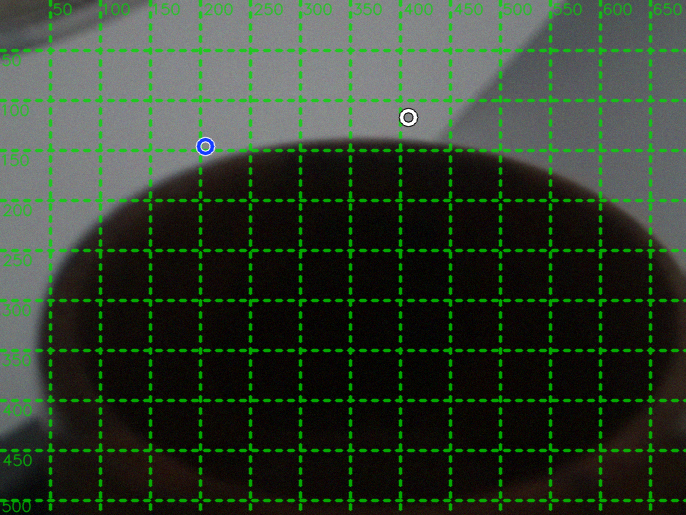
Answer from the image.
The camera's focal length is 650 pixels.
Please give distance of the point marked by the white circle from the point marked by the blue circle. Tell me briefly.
approx 160 millimeters
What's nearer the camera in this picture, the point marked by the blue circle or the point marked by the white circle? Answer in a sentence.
It's the point marked by the blue circle.
